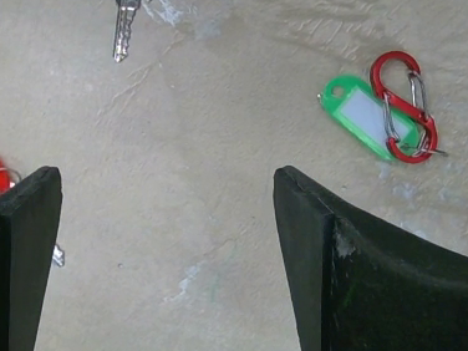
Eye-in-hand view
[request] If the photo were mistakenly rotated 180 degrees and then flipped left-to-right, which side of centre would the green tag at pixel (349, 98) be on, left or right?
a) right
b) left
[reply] a) right
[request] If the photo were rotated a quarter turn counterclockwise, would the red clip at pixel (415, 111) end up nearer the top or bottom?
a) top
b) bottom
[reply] a) top
